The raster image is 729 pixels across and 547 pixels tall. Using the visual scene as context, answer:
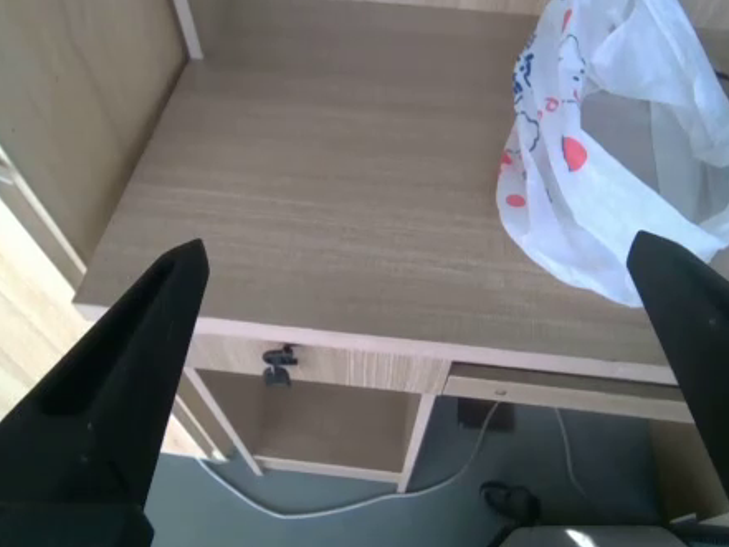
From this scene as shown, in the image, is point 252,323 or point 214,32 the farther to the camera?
point 214,32

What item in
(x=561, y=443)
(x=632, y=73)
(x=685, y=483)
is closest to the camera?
(x=632, y=73)

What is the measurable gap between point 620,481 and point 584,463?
0.232 ft

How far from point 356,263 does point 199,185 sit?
6.63 inches

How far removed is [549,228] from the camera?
0.437m

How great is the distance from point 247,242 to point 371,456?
601 millimetres

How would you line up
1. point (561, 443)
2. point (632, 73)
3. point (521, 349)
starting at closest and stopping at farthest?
point (521, 349)
point (632, 73)
point (561, 443)

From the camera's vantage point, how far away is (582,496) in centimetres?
102.0

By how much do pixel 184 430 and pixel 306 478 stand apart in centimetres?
29.2

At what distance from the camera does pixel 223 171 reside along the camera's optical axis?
520mm

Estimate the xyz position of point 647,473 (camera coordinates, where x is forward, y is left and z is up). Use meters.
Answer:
(1.044, -0.542, -0.384)

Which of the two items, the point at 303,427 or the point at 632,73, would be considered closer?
the point at 632,73

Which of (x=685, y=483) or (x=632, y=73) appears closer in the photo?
(x=632, y=73)

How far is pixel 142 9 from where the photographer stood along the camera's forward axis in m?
0.521

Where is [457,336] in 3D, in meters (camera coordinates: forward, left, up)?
(0.428, -0.072, -0.049)

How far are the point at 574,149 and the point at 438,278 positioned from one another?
14.4cm

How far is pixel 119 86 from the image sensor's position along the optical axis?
0.506m

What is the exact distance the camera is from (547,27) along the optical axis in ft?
1.618

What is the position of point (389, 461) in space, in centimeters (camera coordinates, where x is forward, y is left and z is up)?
(94.7, -4.4, -32.7)

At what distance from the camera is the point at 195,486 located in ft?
3.395

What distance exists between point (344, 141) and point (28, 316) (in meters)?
0.370

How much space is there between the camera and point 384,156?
0.539 metres

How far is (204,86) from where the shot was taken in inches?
23.25
